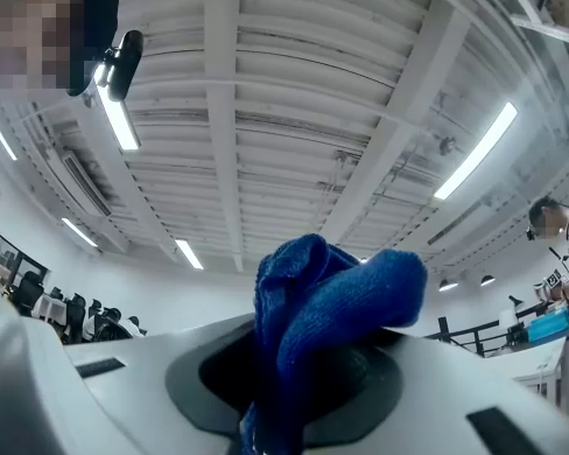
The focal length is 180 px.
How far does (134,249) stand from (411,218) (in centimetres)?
600.4

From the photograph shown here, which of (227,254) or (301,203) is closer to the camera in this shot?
(301,203)

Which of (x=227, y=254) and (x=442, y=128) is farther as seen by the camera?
(x=227, y=254)

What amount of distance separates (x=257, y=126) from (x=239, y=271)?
10.288 ft

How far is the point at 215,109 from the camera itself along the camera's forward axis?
1.249 metres

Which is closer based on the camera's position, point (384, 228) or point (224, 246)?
point (384, 228)

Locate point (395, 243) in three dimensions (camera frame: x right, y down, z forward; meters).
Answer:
(2.226, 0.327, 3.162)

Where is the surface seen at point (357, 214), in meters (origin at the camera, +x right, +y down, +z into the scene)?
(0.928, -0.169, 2.135)

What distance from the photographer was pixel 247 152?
5.951 ft

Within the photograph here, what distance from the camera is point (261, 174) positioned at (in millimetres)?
2062

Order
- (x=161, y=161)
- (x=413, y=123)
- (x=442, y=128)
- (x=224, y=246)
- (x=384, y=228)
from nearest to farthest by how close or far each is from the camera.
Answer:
(x=413, y=123) < (x=442, y=128) < (x=161, y=161) < (x=384, y=228) < (x=224, y=246)

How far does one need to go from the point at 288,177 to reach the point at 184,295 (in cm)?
324.8

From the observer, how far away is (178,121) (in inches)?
60.96

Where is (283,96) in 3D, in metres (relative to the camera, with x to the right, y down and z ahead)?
(-0.012, -1.145, 1.320)

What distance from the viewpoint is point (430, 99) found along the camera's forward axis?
35.74 inches

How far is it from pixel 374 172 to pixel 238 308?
11.298ft

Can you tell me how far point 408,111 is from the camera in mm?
1034

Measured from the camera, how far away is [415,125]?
1101mm

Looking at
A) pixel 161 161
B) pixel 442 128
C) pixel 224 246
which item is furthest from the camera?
pixel 224 246

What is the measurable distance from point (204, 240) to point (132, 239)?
2.097m

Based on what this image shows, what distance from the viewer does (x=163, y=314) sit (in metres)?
3.054

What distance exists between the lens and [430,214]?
237.9 cm

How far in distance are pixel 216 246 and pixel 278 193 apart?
216.6 centimetres
